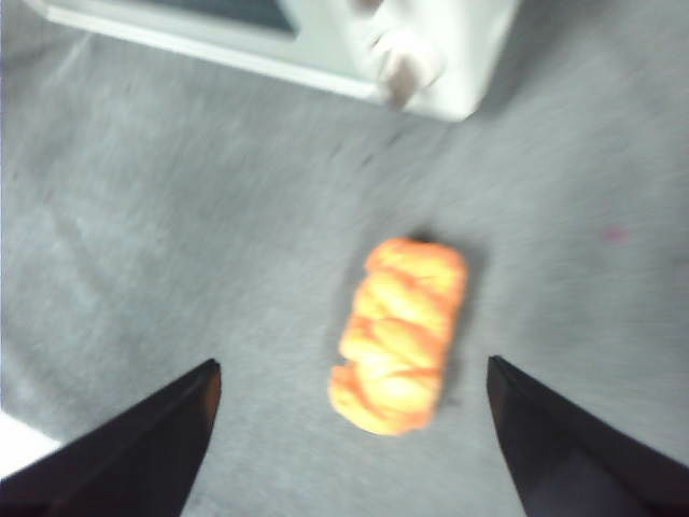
Compared with the fingertips, the bread @ (x=401, y=334) sits off to the side by 25 mm right.
